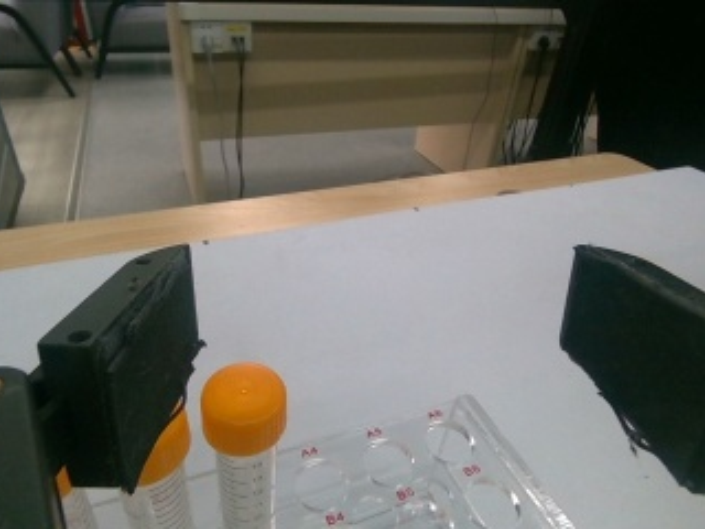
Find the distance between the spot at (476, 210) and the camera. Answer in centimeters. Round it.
48 cm
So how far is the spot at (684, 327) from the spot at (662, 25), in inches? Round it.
59 in
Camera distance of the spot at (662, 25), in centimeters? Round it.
123 cm
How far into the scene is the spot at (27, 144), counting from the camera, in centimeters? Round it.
227 cm
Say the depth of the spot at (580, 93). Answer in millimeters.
1467 mm
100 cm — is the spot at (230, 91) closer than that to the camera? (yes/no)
No
